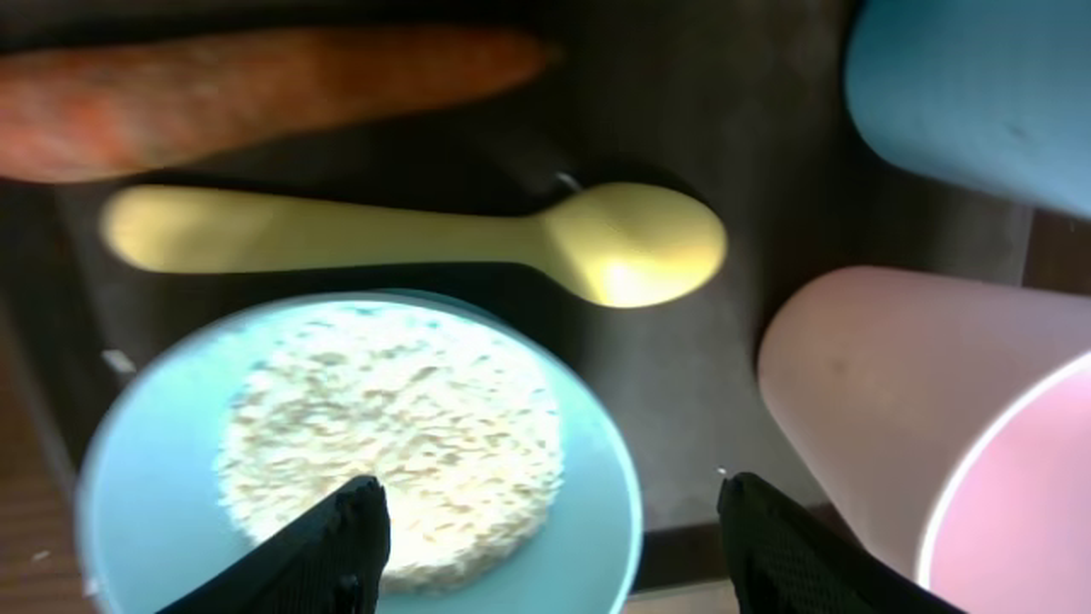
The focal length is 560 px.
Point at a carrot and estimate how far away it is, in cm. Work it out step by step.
Location: (126, 110)
Opposite edges: (266, 32), (276, 137)
Size in the image = √((276 - 266)² + (137 - 32)²) = 105 px
Physical size ≈ 2.3 cm
Distance from the camera = focal length × physical size / size in the image = 560 × 2.3 / 105 = 12.3 cm
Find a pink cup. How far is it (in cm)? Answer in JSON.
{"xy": [926, 367], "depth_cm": 10.3}
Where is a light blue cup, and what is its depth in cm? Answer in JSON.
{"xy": [161, 539], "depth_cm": 12.7}
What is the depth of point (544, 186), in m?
0.15
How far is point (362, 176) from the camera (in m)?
0.14
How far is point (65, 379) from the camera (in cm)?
14.9
